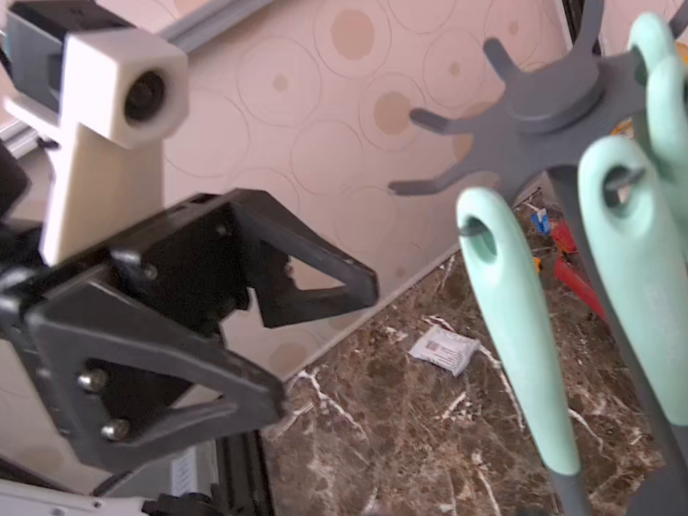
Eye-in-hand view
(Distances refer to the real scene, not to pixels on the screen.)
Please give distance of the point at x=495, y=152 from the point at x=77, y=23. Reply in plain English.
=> Straight-line distance, the point at x=495, y=152 to the point at x=77, y=23: 14.3 centimetres.
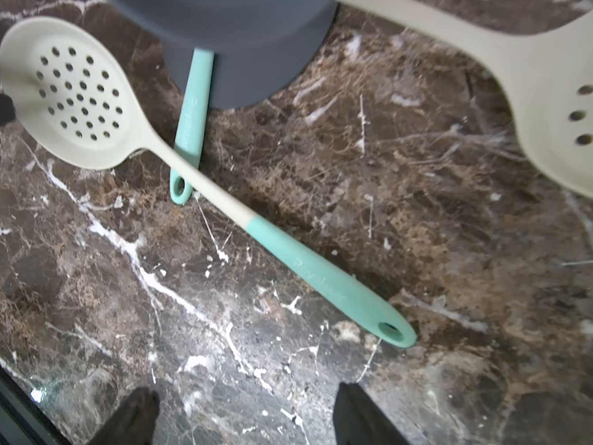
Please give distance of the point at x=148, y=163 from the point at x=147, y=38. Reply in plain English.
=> Straight-line distance, the point at x=148, y=163 to the point at x=147, y=38: 10.2 centimetres.
